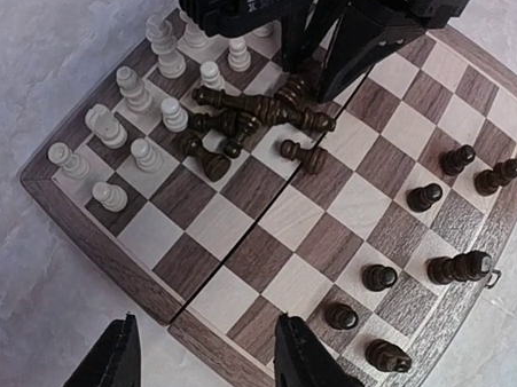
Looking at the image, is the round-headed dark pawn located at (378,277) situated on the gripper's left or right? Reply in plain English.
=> Right!
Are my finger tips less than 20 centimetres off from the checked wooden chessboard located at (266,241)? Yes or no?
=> Yes.
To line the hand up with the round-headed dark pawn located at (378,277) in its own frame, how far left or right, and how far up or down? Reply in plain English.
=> The sideways and vertical offset from the gripper's axis to the round-headed dark pawn located at (378,277) is 9.7 centimetres to the right and 7.1 centimetres down.
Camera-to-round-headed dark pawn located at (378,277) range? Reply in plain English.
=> Approximately 19.9 centimetres.
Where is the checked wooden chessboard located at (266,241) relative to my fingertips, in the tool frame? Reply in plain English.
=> It's 3.7 centimetres to the right, 6.7 centimetres down and 11.4 centimetres forward.
